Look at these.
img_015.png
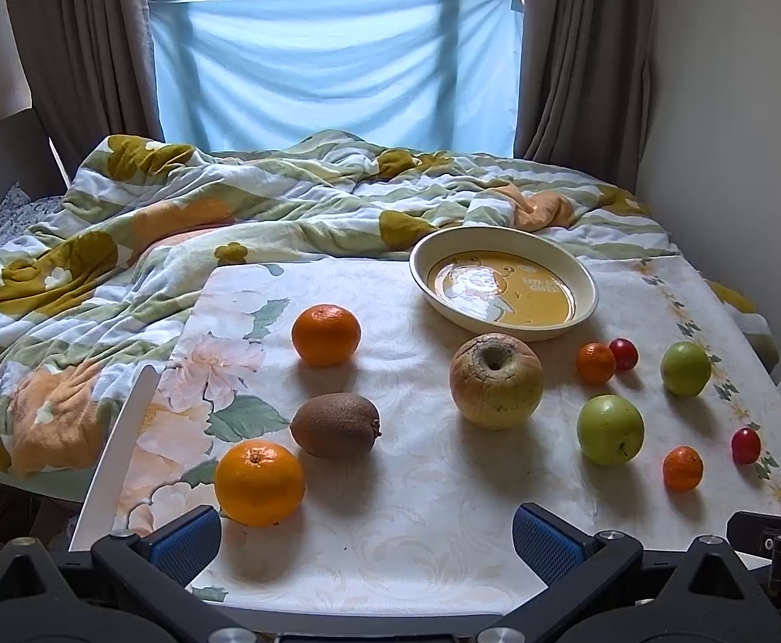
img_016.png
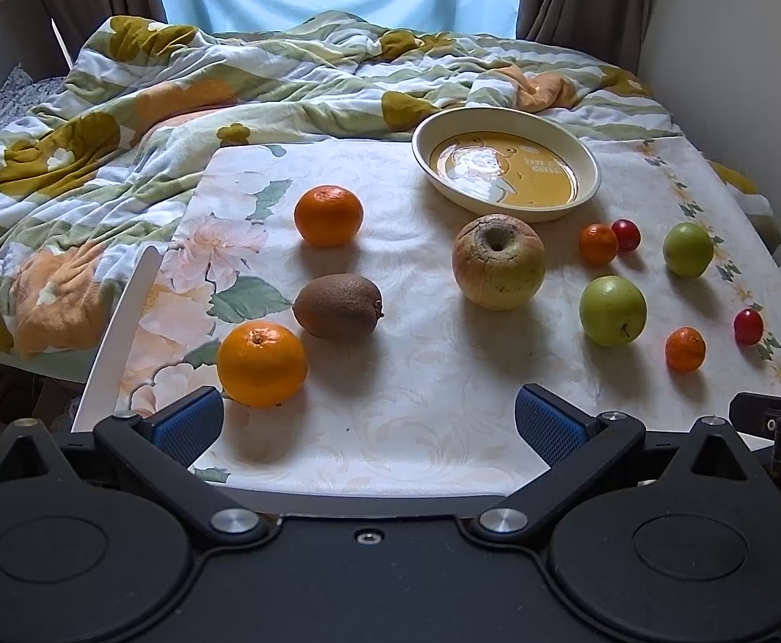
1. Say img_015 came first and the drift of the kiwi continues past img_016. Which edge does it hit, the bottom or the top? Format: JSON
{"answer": "the top"}
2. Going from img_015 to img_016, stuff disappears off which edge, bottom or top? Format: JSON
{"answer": "top"}
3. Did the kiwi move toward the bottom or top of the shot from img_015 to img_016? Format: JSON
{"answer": "top"}
